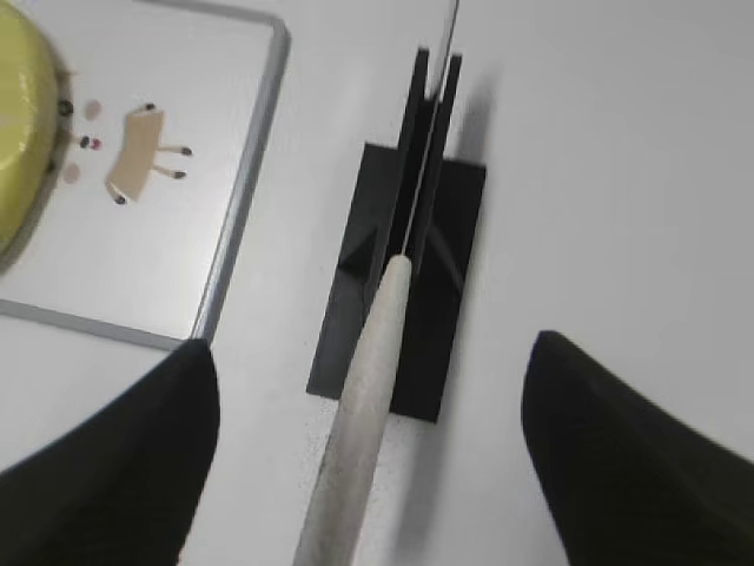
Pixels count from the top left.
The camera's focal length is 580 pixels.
Teleop check — nudging the hand 50 mm forward, would it still be short of the handle near (364, 389)?
yep
what sideways move puts the gripper in line with the handle near (364, 389)? Roughly is fine.
left: 2 mm
up or down in the cam view to aim at the handle near (364, 389)
down
